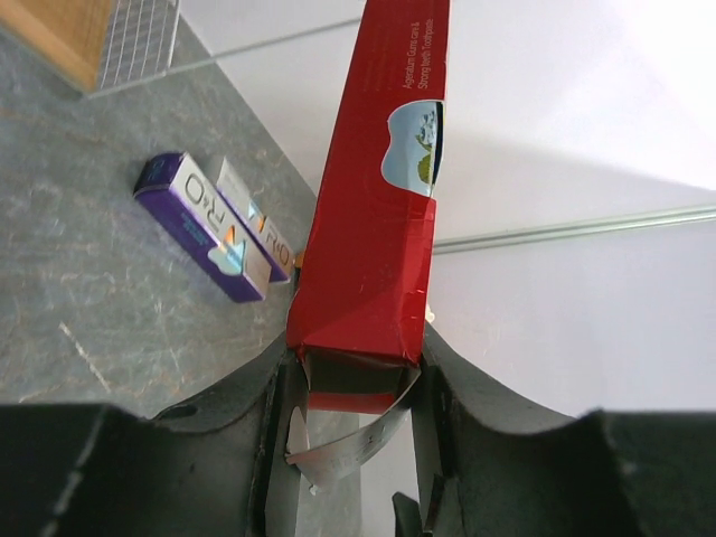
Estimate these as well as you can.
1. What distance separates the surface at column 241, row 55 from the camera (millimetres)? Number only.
551
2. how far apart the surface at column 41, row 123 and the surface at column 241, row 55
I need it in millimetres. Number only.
305
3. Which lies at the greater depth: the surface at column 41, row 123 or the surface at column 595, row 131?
surface at column 595, row 131
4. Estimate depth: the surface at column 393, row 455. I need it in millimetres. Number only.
950
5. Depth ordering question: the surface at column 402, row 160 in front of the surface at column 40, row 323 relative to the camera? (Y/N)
Y
